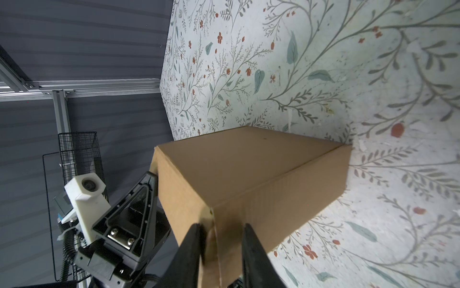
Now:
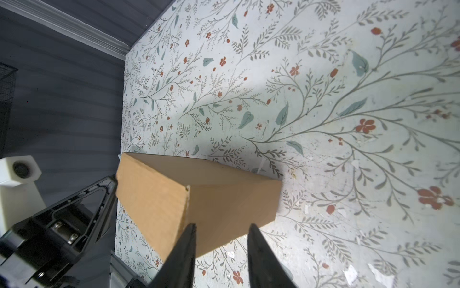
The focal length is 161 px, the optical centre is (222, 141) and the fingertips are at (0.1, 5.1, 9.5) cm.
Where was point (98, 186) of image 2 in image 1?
[140, 185]
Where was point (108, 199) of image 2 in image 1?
[153, 196]
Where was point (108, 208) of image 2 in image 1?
[154, 205]
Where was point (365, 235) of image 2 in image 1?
out of view
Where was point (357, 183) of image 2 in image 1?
[427, 73]
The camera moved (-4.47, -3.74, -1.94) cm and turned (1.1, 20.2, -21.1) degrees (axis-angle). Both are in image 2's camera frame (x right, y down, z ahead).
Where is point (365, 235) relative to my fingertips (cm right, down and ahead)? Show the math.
In image 1: out of view, so can't triangulate
Depth by eye ~ 16.8 cm
Right of the camera ~ 14.9 cm
Down from the camera ~ 9.1 cm
From the fingertips = (right, down, depth) - fingertips = (14.9, 9.1, 16.8) - (0.1, 5.1, 9.5) = (14.8, 4.0, 7.3) cm
Between the fingers? no
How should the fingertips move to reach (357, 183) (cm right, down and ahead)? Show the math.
In image 1: (427, 73)
Lens distortion: small, but non-square pixels can throw off triangulation
Depth by eye ~ 17.4 cm
Right of the camera ~ 14.6 cm
Down from the camera ~ 4.2 cm
From the fingertips = (right, down, depth) - fingertips = (14.6, 4.2, 17.4) - (0.1, 5.1, 9.5) = (14.5, -0.9, 7.9) cm
Between the fingers? no
